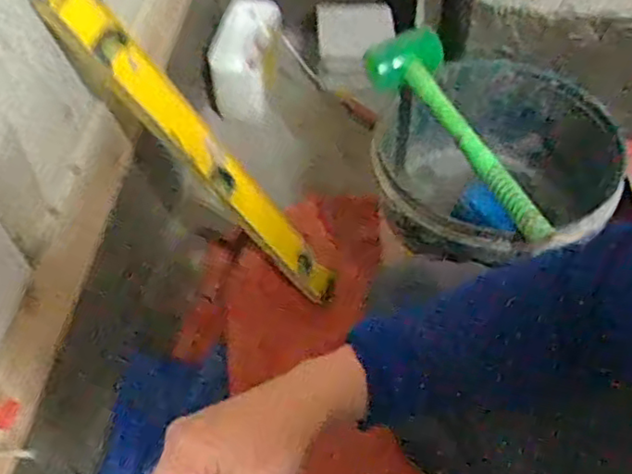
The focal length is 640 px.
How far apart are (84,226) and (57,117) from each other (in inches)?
4.92

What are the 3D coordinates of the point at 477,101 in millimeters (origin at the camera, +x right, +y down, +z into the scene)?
(235, -198, 933)

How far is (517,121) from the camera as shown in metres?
0.956

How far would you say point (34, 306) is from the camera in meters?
0.648

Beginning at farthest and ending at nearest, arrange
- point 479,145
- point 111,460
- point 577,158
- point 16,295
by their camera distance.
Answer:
point 577,158, point 111,460, point 479,145, point 16,295

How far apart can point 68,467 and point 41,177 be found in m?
0.395

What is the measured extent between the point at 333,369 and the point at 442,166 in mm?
645

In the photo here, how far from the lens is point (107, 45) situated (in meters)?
0.701

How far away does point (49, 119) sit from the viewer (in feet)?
2.219

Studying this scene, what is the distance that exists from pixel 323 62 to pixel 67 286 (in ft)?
2.535

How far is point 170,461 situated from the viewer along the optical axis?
1.281ft

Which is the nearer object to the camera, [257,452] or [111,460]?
[257,452]

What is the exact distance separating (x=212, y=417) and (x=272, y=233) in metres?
0.532

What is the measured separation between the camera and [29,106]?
2.088 feet

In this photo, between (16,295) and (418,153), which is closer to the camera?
(16,295)

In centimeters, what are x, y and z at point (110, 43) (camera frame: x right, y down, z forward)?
(-22.6, -21.3, 70.2)

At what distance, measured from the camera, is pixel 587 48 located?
1.070 m

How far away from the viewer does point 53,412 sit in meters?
0.849

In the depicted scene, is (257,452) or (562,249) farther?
(562,249)

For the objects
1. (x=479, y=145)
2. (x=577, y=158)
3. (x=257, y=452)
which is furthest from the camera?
(x=577, y=158)

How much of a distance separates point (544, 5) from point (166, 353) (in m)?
0.806

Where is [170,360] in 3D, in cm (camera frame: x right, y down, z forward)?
(-22.3, 19.0, 98.3)

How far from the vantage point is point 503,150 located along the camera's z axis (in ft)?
3.292
